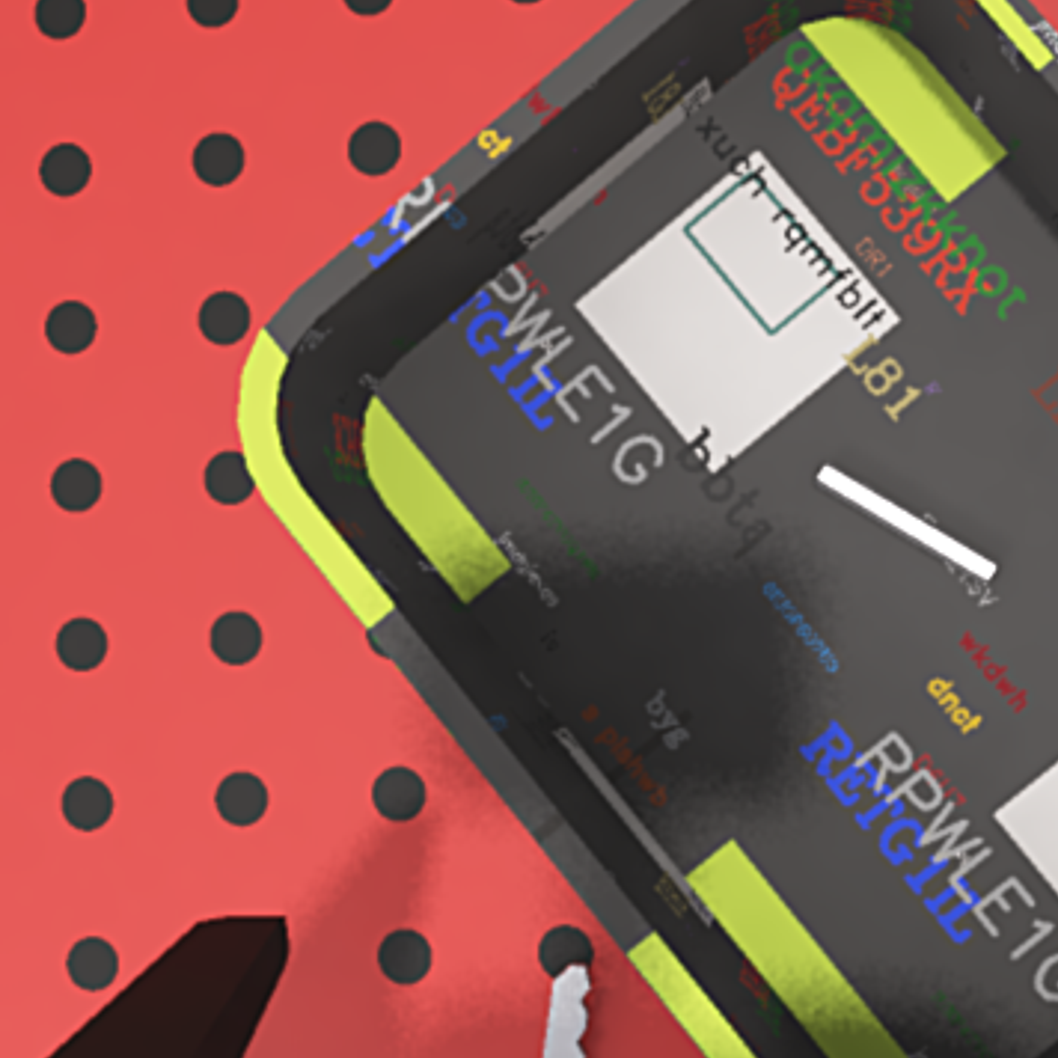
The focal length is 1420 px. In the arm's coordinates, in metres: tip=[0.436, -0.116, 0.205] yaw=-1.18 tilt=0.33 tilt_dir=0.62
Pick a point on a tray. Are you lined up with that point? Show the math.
Tray: at (824, 696)
Going straight down, the gripper lands at: (850, 769)
Offset right in the image ~ -0.004 m
Offset up in the image ~ 0.011 m
Image right, in the arm's axes = (cos(yaw), sin(yaw)) = (cos(-1.18), sin(-1.18)) = (0.381, -0.925)
Image up, in the arm's axes = (-sin(yaw), cos(yaw)) = (0.925, 0.381)
Move = offset right * image right + offset up * image up = -0.004 * (0.381, -0.925) + 0.011 * (0.925, 0.381) = (0.009, 0.008) m
Target = tip + move = (0.436, -0.116) + (0.009, 0.008) = (0.445, -0.108) m
Distance to move = sqrt(0.009**2 + 0.008**2) = 0.012 m
Lined up (within 0.02 m)? 0.012 < 0.02, so yes
